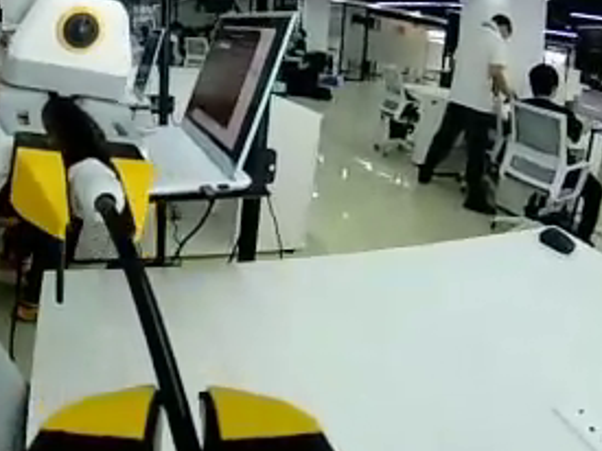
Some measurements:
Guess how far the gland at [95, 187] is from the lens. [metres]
0.179
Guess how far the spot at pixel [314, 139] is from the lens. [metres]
2.227
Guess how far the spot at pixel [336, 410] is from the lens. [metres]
0.465
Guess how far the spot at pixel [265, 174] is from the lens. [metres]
0.784
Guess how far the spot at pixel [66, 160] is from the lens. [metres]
0.200
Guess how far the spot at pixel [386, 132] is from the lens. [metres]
4.971
